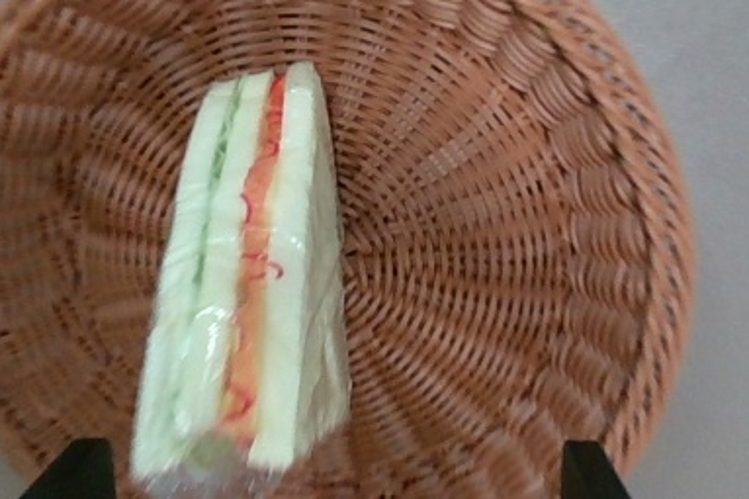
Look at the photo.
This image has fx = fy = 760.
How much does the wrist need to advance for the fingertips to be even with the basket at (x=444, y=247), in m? 0.158 m
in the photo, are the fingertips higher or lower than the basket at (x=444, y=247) lower
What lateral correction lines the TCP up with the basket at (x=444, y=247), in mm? right by 32 mm
